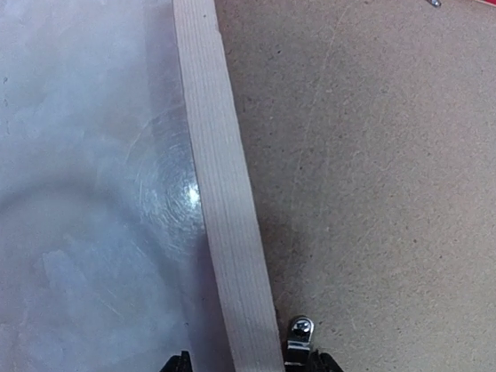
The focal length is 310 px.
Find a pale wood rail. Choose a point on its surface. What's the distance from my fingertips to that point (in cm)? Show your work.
Where the fingertips would meet: at (249, 368), depth ~ 9.4 cm
Pale wood rail: at (228, 222), depth ~ 10.6 cm
Ahead = object depth - fingertip depth = 10.6 - 9.4 = 1.2 cm
Right of the fingertips ~ -0.7 cm
Down from the fingertips ~ -4.8 cm
Straight-line distance = sqrt(ahead**2 + right**2 + down**2) = sqrt(1.2**2 + (-0.7)**2 + (-4.8)**2) = 5.0 cm
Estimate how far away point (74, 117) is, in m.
0.11
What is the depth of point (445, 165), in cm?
11.4
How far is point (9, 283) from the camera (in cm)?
10.1
